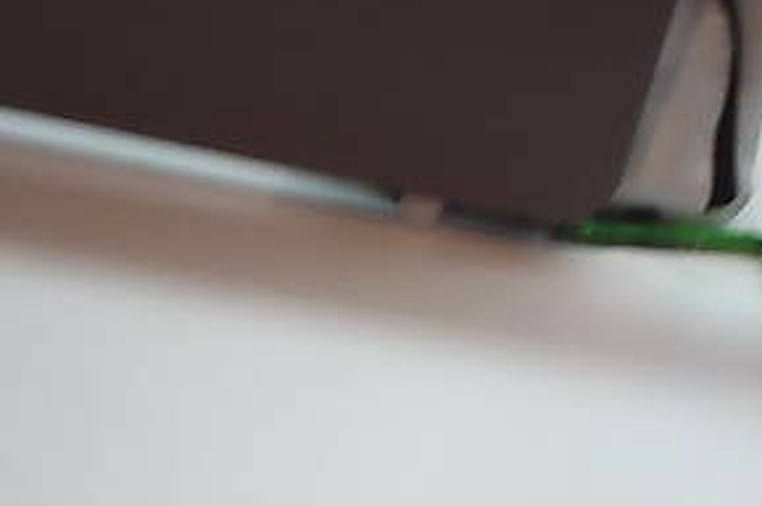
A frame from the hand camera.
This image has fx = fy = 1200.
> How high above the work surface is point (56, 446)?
roughly 0.0 cm
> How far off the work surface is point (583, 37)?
roughly 12.4 cm
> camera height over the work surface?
roughly 32.6 cm
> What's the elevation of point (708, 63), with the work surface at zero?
roughly 10.2 cm
